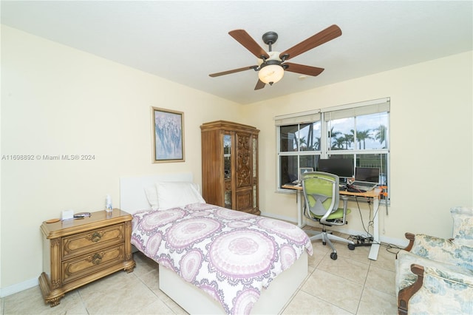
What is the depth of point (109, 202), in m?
2.320
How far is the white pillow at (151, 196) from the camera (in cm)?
273.6
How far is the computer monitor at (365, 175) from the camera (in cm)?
299.2
